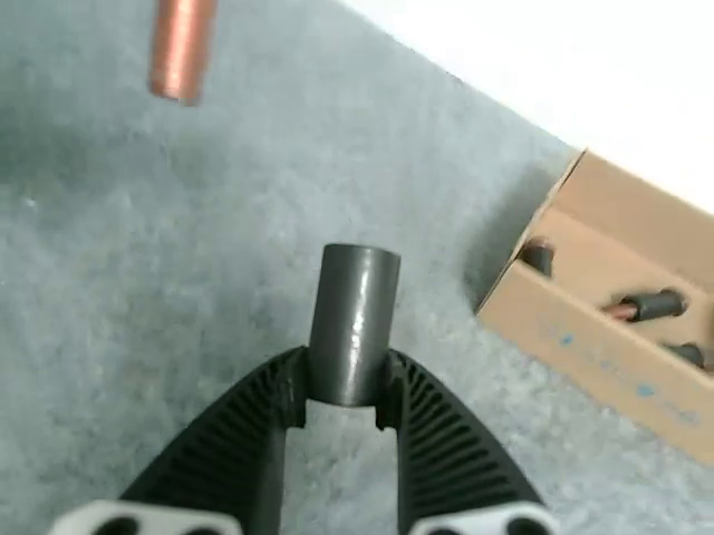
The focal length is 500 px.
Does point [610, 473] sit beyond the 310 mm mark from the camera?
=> no
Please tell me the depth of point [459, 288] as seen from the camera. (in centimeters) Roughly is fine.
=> ~31 cm
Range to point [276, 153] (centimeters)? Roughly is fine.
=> ~34 cm
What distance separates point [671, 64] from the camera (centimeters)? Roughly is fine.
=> ~39 cm
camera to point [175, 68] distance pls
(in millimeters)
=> ~82 mm
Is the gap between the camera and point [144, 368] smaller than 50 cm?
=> yes
